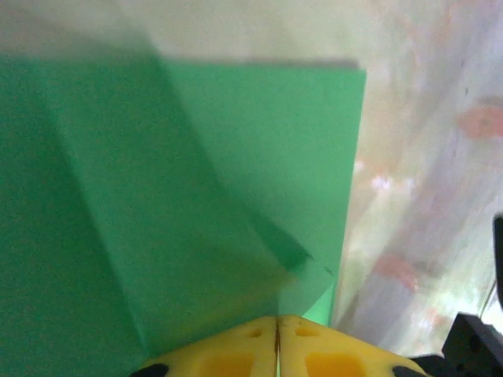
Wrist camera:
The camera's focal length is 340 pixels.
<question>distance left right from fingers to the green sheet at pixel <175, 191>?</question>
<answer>Left by 1.8cm</answer>
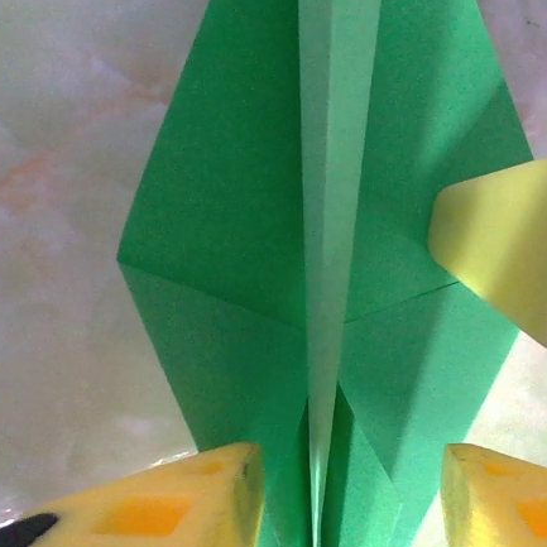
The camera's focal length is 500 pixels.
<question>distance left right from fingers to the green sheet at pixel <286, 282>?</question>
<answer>Left by 1.3cm</answer>
